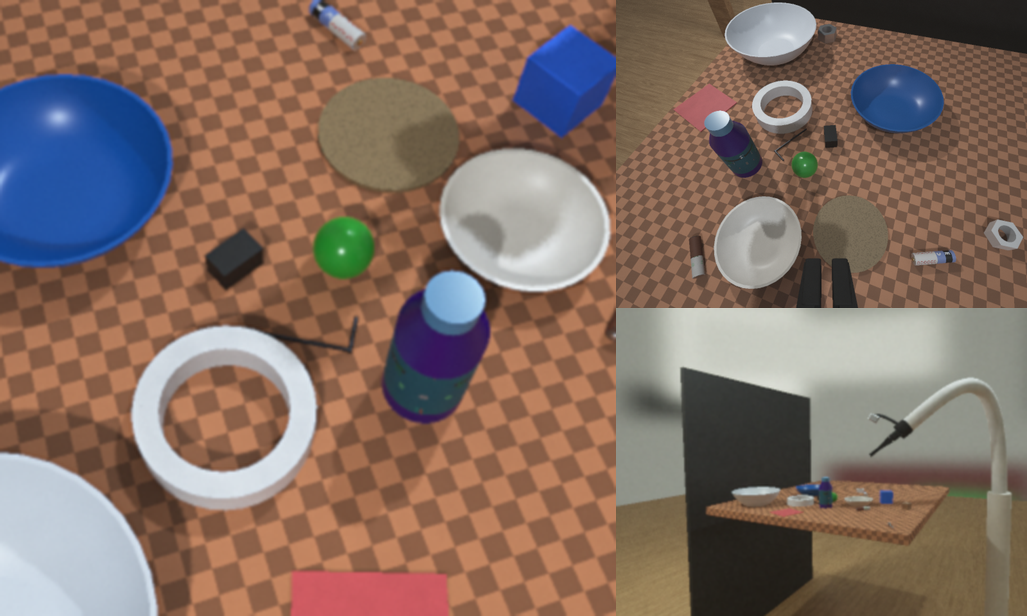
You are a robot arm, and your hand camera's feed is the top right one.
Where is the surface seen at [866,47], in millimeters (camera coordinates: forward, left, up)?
(508, -101, 238)

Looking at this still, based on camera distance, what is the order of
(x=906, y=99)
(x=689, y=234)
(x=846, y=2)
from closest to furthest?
(x=689, y=234) → (x=906, y=99) → (x=846, y=2)

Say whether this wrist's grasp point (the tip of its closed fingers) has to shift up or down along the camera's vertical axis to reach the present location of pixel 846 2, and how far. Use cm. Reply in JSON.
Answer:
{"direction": "up", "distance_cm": 46.2}

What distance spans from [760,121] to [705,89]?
16.3cm

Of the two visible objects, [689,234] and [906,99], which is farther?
[906,99]

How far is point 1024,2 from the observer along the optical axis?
1.575ft

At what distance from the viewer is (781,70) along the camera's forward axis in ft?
1.575

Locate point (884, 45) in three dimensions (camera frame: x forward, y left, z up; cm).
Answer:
(50.8, -14.1, 24.1)

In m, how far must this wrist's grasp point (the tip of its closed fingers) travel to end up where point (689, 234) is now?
0.275

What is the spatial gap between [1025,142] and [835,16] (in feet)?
1.784

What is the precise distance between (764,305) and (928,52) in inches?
21.40

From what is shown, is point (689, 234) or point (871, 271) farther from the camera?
point (689, 234)

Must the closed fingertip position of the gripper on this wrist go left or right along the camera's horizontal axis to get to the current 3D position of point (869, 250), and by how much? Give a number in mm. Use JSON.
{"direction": "right", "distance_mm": 59}

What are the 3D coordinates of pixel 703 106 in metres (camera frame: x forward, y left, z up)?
(0.436, 0.226, 0.091)

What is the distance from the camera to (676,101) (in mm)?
1397

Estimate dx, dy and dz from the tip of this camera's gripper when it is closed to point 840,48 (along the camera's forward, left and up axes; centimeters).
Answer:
(38.6, -4.1, 29.8)

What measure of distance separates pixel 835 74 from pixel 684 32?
6.089ft

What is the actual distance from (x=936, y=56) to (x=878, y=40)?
0.431 ft

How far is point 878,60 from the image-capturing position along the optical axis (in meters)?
0.484

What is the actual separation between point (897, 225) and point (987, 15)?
0.539m

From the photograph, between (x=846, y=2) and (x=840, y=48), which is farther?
(x=846, y=2)

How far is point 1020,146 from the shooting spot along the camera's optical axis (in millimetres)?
369

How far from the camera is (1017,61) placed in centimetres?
46.7

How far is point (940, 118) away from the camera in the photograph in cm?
40.3

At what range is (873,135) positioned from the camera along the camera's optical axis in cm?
39.1

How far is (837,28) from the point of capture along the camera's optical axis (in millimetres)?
548

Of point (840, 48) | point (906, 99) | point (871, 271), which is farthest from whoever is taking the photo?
point (840, 48)
